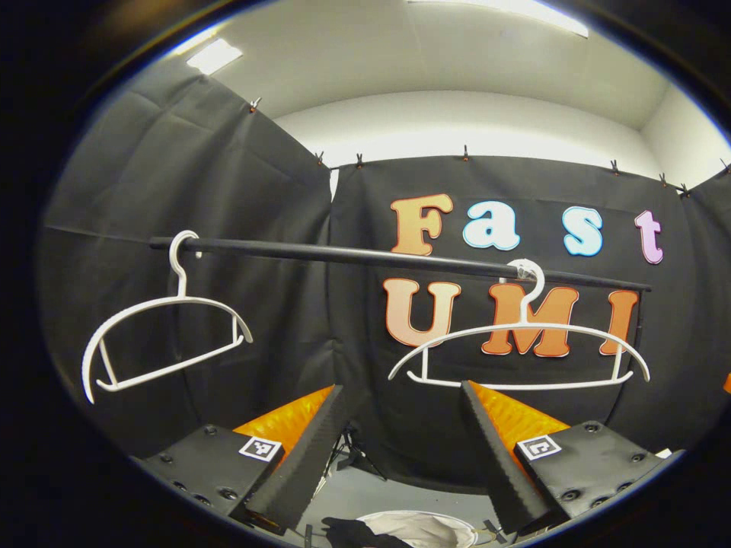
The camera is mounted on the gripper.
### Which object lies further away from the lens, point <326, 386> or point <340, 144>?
Point <340, 144>.

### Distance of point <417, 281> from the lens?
1062 mm.

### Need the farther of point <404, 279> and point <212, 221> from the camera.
Point <404, 279>.

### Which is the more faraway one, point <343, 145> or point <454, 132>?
Point <343, 145>.

